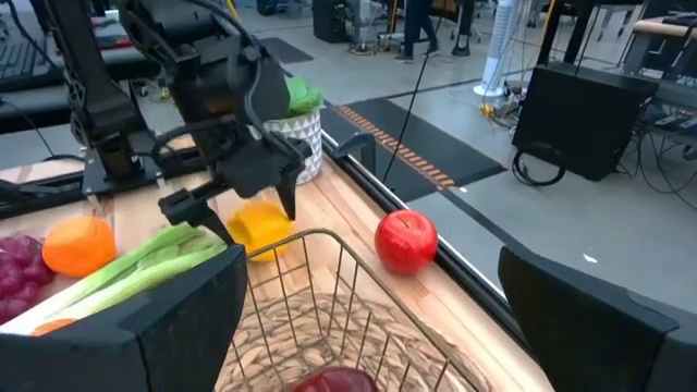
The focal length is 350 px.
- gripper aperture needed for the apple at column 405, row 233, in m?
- 0.077 metres
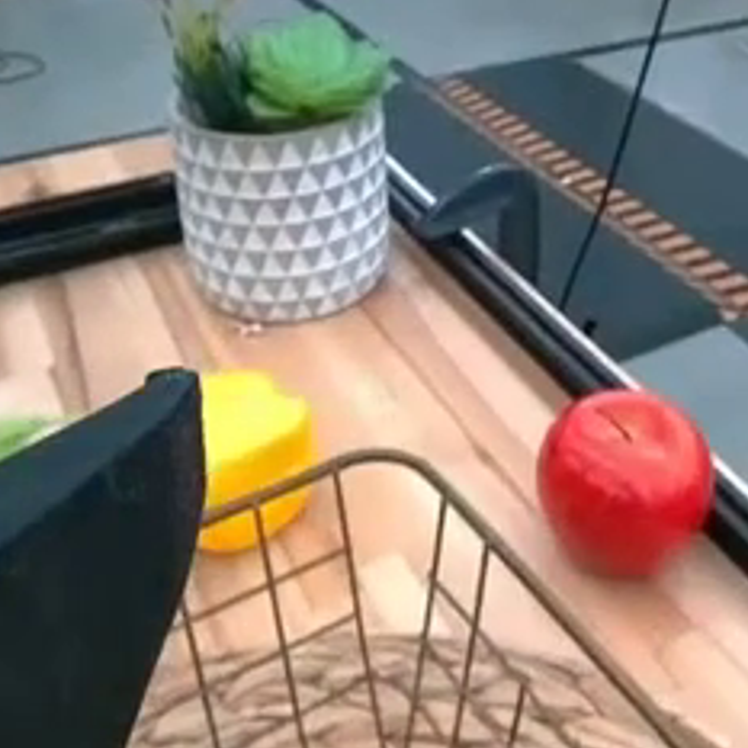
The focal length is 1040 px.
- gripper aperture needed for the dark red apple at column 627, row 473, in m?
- 0.078 metres
